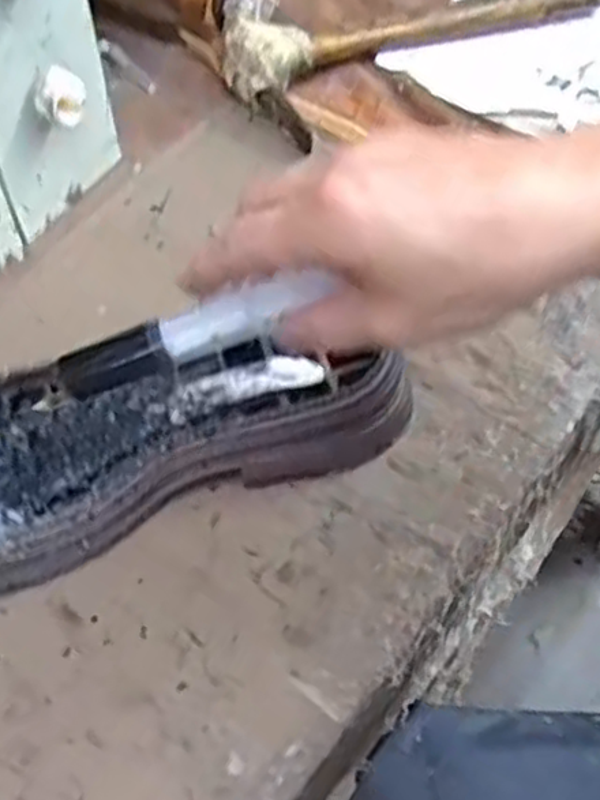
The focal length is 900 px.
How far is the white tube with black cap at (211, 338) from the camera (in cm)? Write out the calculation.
Endpoints: (58, 379), (335, 283)
Actual size ≈ 11.4 cm
Apparent size = √((335 - 58)² + (379 - 283)²) = 293 px
Distance from the camera = focal length × actual size / apparent size = 900 × 11.4 / 293 = 35.0 cm
